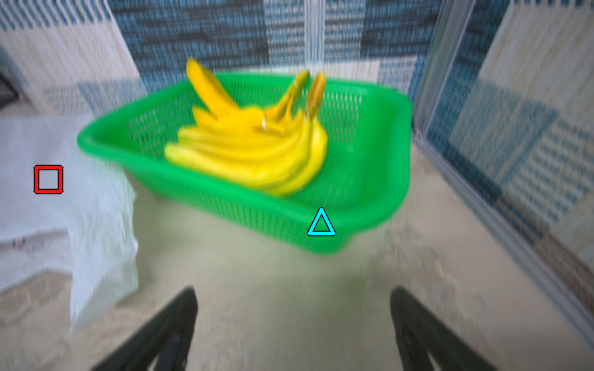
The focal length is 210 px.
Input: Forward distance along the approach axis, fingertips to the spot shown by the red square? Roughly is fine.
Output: approx. 13 centimetres
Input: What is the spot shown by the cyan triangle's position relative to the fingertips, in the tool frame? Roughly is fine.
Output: 2 centimetres to the right, 0 centimetres up, 5 centimetres forward
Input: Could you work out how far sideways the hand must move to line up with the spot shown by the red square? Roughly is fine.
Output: 25 centimetres to the left
